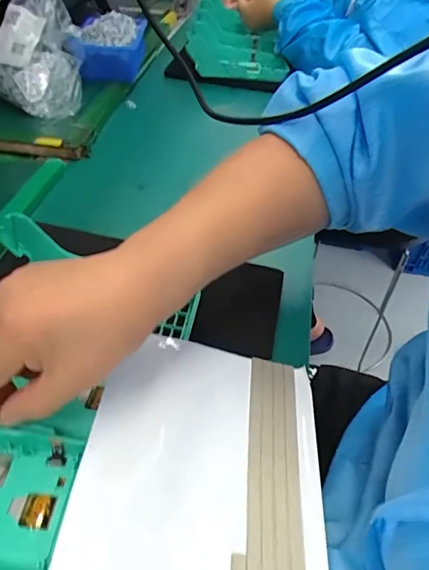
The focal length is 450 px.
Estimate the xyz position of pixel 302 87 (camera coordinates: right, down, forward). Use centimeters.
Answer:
(5.9, -13.3, 30.5)

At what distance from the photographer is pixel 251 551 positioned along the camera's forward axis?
248mm

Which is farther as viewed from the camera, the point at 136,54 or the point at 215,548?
the point at 136,54

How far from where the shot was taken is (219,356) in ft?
1.11

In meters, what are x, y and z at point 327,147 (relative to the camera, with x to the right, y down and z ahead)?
(0.072, -0.088, 0.291)

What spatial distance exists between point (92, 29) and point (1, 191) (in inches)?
12.64

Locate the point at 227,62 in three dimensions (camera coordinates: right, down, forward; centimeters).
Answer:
(2.2, -37.2, 75.5)

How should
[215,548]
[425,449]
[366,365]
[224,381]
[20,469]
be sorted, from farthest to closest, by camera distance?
[366,365] → [224,381] → [20,469] → [215,548] → [425,449]

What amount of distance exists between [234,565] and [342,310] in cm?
114.3

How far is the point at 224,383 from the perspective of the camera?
0.33m

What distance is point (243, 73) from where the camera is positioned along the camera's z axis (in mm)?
753

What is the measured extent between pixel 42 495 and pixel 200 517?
0.09 m

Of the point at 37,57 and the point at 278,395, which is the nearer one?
the point at 278,395

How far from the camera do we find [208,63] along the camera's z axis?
2.420 ft

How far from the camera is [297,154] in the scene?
29.0 centimetres

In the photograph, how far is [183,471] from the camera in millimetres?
274

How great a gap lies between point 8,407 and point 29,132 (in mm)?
448

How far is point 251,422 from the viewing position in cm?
30.9

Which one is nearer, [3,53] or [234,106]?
[3,53]

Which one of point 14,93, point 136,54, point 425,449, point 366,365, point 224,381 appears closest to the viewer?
point 425,449

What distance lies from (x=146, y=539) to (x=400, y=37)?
67.4 centimetres

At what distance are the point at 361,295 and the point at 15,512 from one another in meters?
1.21

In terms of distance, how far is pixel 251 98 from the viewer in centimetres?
71.1
